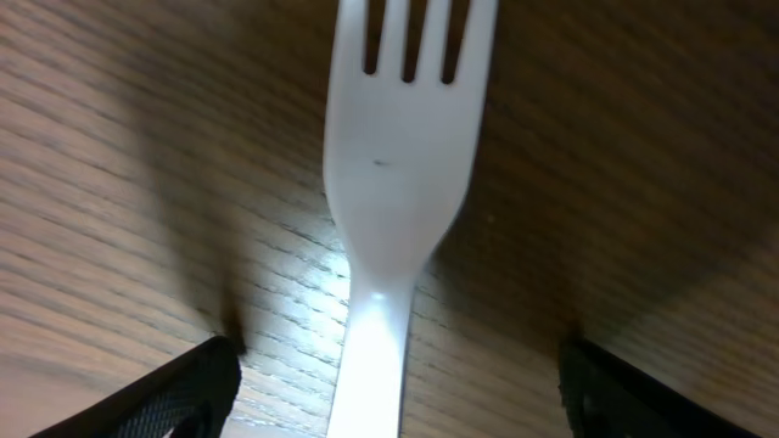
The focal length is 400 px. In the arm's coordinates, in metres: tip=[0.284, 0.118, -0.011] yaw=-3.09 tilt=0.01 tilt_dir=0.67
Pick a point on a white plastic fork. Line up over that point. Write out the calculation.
White plastic fork: at (402, 129)
Going straight down, the gripper lands at: (388, 359)
Error right in the image ≈ 0.003 m
Error up in the image ≈ 0.056 m
Image right, in the arm's axes = (cos(yaw), sin(yaw)) = (cos(-3.09), sin(-3.09)) = (-0.999, -0.052)
Image up, in the arm's axes = (-sin(yaw), cos(yaw)) = (0.052, -0.999)
Move = error right * image right + error up * image up = 0.003 * (-0.999, -0.052) + 0.056 * (0.052, -0.999) = (0.000, -0.056) m
New position = tip + move = (0.284, 0.118) + (0.000, -0.056) = (0.284, 0.062) m
Distance to move = sqrt(0.000^2 + (-0.056)^2) = 0.056 m
Lined up before moving (within 0.02 m)? 0.056 >= 0.02, so no
